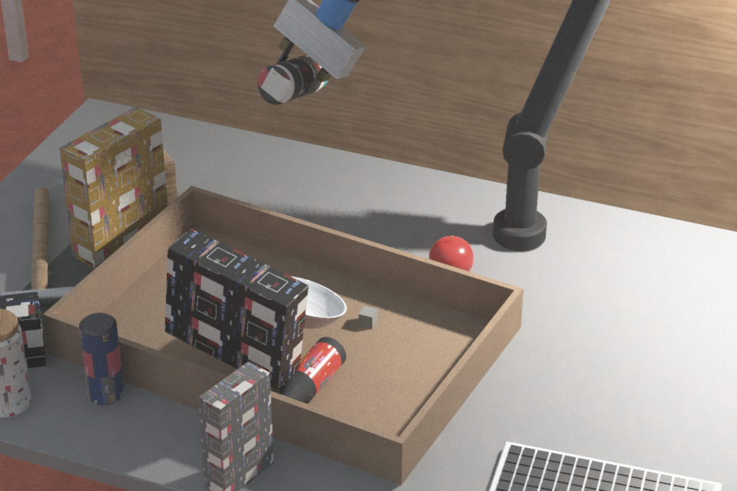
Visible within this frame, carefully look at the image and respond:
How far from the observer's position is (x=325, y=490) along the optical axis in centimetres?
227.1

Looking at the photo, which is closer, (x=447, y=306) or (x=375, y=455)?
(x=375, y=455)

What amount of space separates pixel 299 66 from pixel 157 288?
419 millimetres

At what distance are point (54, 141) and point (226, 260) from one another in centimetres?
81.5

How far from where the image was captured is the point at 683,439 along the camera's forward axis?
2.358m

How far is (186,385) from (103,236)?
38.5 centimetres

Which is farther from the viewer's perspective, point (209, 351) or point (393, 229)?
point (393, 229)

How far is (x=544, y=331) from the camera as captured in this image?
2561 mm

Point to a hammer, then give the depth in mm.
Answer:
[41,253], 2684 mm

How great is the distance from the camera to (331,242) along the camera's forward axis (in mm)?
2656

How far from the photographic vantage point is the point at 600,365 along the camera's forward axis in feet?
8.181

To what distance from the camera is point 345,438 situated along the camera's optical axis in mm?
2287

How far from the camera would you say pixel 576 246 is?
274.8cm

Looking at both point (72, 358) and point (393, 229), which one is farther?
point (393, 229)

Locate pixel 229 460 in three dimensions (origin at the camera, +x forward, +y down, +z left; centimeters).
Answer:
(222.4, 28.7, 18.5)

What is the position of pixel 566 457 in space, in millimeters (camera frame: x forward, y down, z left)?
(2302, 293, -274)

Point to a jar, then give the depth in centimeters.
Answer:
[288, 80], 260.2 centimeters

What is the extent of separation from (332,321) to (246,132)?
68.1 centimetres

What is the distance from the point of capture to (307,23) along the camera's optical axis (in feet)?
8.565
